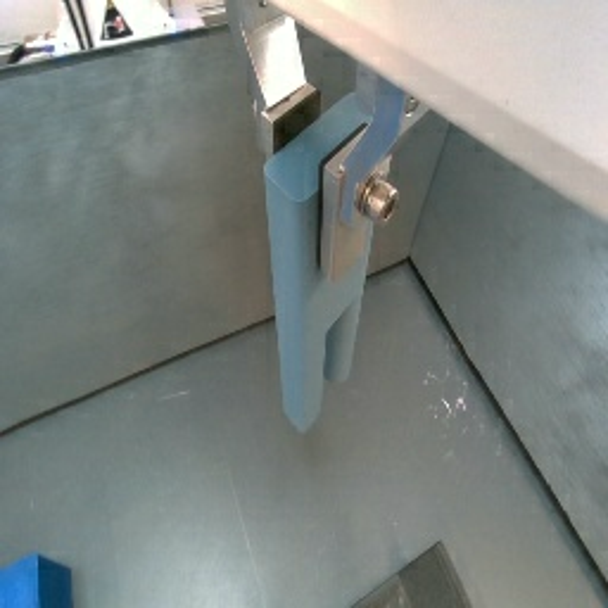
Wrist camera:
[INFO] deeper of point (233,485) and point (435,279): point (435,279)
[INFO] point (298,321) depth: 17.3 cm
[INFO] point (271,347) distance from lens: 37.7 cm
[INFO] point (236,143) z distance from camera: 34.9 cm
